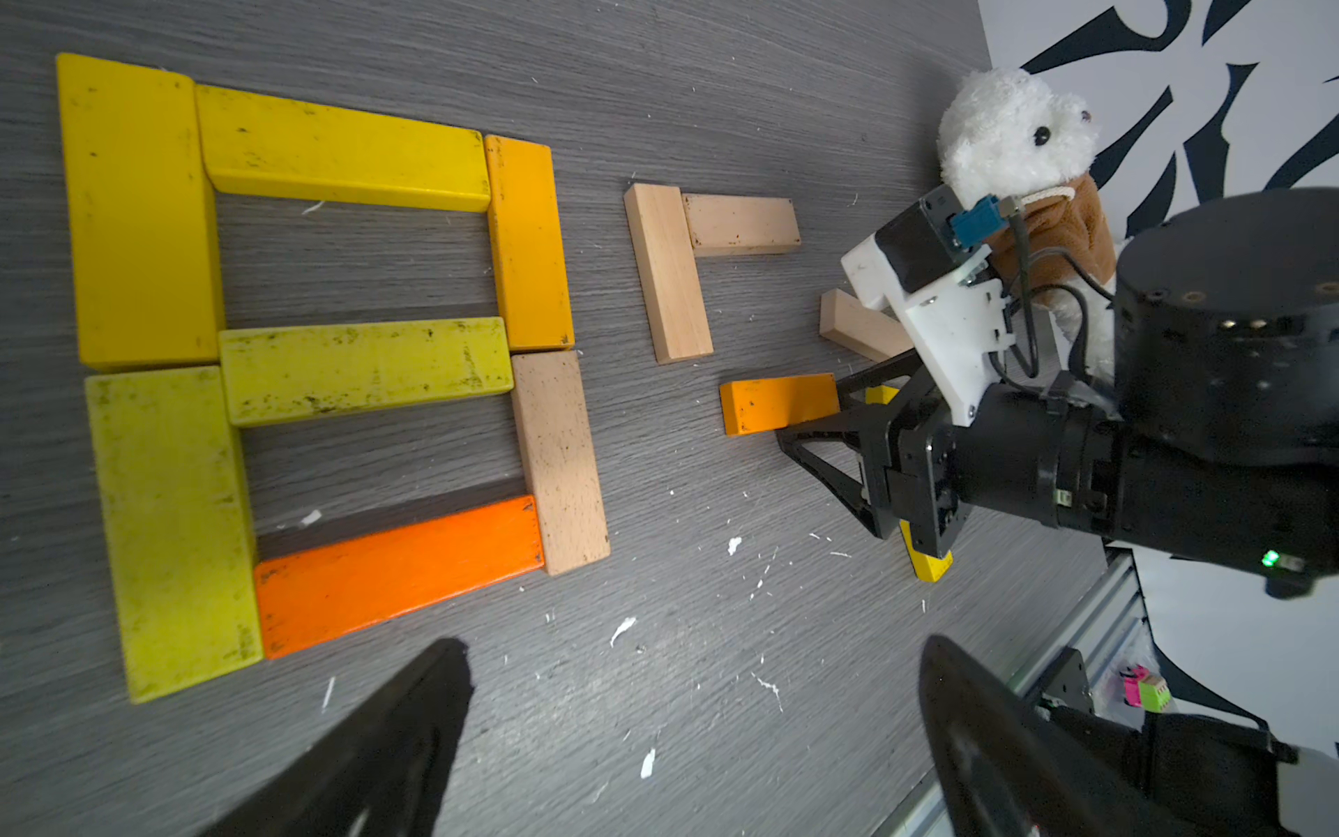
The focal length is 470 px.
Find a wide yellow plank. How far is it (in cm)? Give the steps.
Pixel: (164, 440)
Edge pixels: (157, 371), (199, 682)
Apparent size = √((199 - 157)² + (682 - 371)²) = 314 px
Physical size ≈ 8.9 cm
Distance = focal length × physical size / apparent size = 470 × 8.9 / 314 = 13.3 cm
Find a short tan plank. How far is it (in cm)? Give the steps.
Pixel: (546, 396)
Edge pixels: (523, 467), (594, 454)
Apparent size = √((594 - 523)² + (467 - 454)²) = 72 px
Physical size ≈ 3.1 cm
Distance = focal length × physical size / apparent size = 470 × 3.1 / 72 = 20.2 cm
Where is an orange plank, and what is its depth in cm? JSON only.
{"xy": [328, 591], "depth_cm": 15.7}
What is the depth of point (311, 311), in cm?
17.7
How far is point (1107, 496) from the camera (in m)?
0.181
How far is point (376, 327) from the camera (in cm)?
17.5
